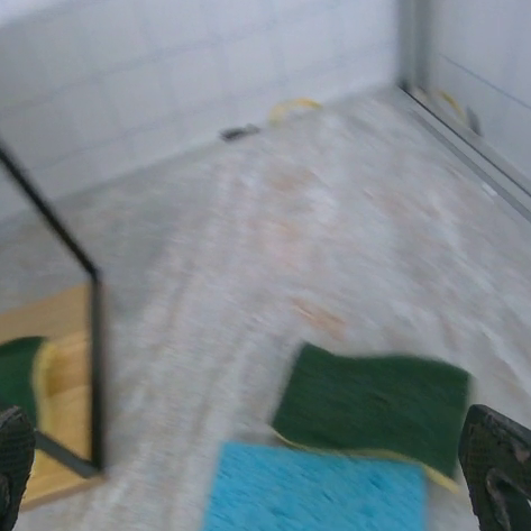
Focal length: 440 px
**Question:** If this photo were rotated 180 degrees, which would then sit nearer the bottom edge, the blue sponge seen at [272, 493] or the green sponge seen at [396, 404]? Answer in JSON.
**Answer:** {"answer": "the green sponge"}

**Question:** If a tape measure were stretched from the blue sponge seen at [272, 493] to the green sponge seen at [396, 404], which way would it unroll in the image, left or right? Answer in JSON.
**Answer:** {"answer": "right"}

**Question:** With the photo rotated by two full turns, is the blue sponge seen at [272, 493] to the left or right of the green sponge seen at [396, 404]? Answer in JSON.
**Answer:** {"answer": "left"}

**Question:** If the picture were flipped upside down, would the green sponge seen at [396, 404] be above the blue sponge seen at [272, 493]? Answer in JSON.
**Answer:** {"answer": "no"}

